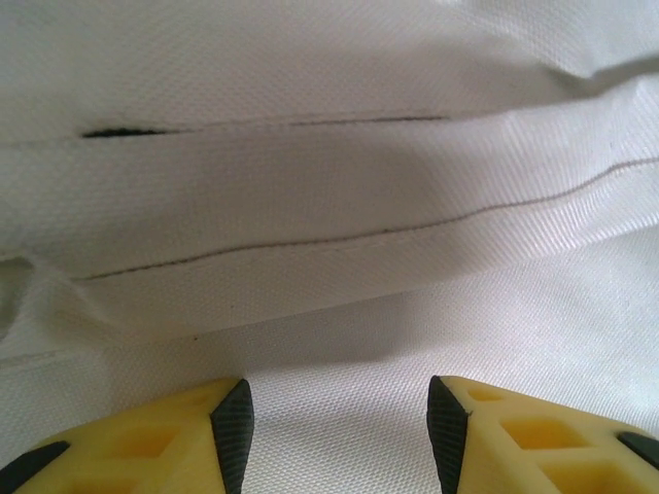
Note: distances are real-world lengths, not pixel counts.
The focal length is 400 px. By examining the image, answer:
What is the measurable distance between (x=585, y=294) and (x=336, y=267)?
8.2cm

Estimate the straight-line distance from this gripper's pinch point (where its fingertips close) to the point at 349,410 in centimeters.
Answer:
1.1

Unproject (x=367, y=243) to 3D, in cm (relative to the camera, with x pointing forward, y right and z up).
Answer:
(7.9, 0.7, 0.1)

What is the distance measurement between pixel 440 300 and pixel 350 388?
32mm

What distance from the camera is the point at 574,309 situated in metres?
0.116

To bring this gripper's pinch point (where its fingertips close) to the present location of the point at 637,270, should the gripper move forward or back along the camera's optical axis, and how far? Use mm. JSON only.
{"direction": "forward", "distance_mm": 27}

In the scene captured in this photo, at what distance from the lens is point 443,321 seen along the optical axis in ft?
0.339

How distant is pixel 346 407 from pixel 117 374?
0.054 m

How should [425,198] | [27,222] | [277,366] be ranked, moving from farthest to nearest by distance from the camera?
[277,366] > [425,198] > [27,222]

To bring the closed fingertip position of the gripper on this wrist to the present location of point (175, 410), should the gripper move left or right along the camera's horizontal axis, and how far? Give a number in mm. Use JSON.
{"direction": "left", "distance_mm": 31}

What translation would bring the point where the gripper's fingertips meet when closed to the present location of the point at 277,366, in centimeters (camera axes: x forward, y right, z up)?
(0.4, -1.5, 0.5)

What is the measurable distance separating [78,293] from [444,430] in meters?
0.073

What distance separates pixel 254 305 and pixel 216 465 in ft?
0.096

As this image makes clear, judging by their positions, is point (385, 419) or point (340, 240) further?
point (385, 419)

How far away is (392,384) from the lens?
104mm

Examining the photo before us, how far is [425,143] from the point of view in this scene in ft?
0.239

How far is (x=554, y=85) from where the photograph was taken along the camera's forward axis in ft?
0.272

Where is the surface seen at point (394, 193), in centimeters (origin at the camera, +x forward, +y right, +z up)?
(7.5, 1.2, 1.0)

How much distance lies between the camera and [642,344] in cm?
12.3

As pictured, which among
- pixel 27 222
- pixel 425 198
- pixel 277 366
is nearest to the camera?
pixel 27 222

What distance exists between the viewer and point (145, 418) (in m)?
0.072

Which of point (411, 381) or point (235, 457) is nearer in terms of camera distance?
point (235, 457)

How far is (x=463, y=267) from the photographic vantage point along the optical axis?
0.085m

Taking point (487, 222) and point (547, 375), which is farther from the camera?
point (547, 375)

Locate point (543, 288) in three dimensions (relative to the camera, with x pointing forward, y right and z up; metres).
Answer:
(0.112, 0.059, -0.012)

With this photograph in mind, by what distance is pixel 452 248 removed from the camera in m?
0.083
